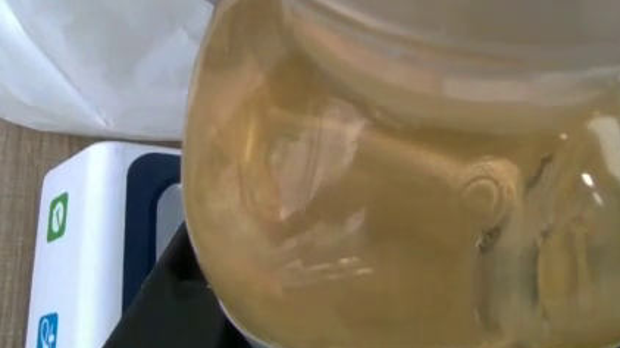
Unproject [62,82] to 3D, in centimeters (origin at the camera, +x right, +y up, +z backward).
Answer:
(-8.8, 3.3, -17.8)

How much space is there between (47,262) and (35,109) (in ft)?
0.20

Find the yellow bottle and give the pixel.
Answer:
(454,201)

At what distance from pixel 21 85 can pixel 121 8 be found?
0.05m

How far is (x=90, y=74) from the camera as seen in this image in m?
0.18

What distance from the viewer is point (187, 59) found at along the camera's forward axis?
20.5 centimetres

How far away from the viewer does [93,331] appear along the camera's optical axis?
17.4 centimetres

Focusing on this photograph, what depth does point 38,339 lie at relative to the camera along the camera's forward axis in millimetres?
194

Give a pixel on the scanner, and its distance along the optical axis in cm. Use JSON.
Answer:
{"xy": [88, 278], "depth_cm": 18.0}

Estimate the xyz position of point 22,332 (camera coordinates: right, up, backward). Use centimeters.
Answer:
(-11.6, -6.4, -20.6)

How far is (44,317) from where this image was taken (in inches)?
7.63

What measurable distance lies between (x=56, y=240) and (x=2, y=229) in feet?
0.10

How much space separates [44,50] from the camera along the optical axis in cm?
17.1

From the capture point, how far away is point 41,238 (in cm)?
21.0

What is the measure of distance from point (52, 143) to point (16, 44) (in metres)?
0.07

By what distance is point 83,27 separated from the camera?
174 millimetres
